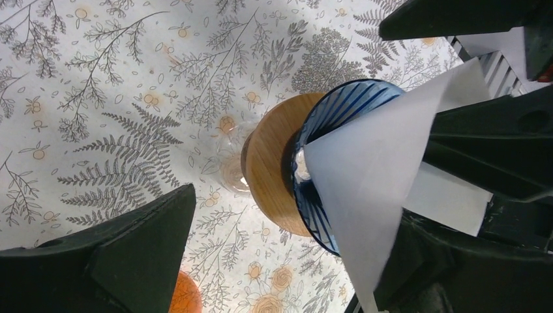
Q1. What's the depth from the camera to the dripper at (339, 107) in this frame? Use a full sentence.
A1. The photo places the dripper at (339, 107) at a depth of 15.2cm.

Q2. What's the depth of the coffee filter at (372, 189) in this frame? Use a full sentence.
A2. The photo places the coffee filter at (372, 189) at a depth of 10.9cm.

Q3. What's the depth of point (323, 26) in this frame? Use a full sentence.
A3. The photo places point (323, 26) at a depth of 36.1cm.

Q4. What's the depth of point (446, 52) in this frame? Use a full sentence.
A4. The photo places point (446, 52) at a depth of 45.2cm.

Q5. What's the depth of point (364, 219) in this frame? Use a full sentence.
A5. The photo places point (364, 219) at a depth of 11.1cm.

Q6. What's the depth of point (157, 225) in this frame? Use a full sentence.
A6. The photo places point (157, 225) at a depth of 10.4cm.

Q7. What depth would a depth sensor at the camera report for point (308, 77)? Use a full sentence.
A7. Point (308, 77) has a depth from the camera of 35.4cm.

